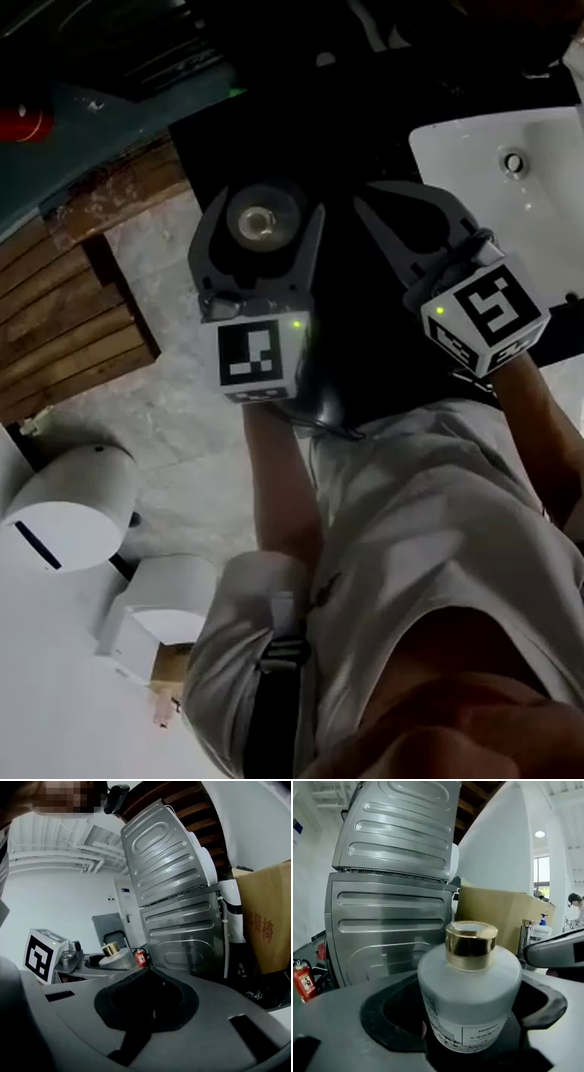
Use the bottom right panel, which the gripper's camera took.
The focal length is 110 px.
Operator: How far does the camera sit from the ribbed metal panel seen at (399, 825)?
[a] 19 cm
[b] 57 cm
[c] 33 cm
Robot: [c] 33 cm
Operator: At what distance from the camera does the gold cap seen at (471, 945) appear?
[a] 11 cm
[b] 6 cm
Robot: [b] 6 cm
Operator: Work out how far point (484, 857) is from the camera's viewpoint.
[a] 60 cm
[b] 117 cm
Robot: [b] 117 cm
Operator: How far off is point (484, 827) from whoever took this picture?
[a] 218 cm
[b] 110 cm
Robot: [b] 110 cm
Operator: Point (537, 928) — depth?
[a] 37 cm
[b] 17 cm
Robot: [a] 37 cm
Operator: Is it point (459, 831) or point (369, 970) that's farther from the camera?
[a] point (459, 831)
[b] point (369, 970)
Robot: [a] point (459, 831)
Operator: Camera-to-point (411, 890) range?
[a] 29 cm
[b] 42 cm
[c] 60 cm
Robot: [b] 42 cm
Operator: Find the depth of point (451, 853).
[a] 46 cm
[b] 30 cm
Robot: [a] 46 cm
